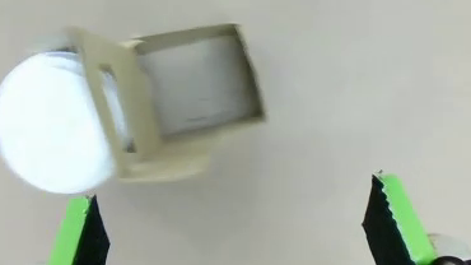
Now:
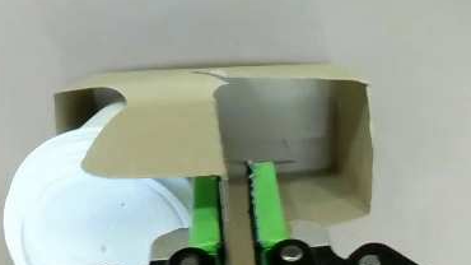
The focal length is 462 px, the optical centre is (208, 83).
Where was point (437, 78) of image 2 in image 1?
out of view
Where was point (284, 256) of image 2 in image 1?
on the gripper
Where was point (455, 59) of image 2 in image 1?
out of view
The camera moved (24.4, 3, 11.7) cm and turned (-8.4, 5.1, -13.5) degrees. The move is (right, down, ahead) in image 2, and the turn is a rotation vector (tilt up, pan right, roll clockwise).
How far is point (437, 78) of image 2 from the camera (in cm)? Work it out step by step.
In image 1: out of view, so can't triangulate
Estimated depth ≈ 34.0 cm
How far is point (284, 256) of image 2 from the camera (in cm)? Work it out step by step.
In image 1: it moves with the camera, so can't triangulate
Estimated depth ≈ 10.3 cm
